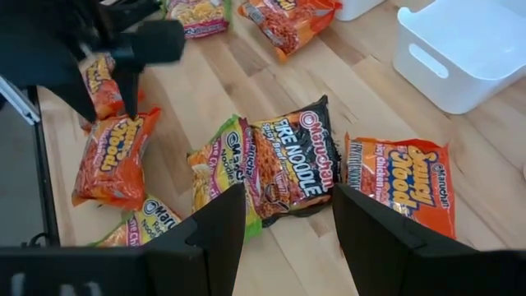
Seen from the wrist camera, the orange packet near <403, 185> is offset from the fingertips by thirteen centimetres to the right.
The distance between the lens and the dark Fire Noodle packet near <292, 168> is thirty-one centimetres.
From the lens, the orange packet near <403, 185> is about twenty-seven centimetres away.
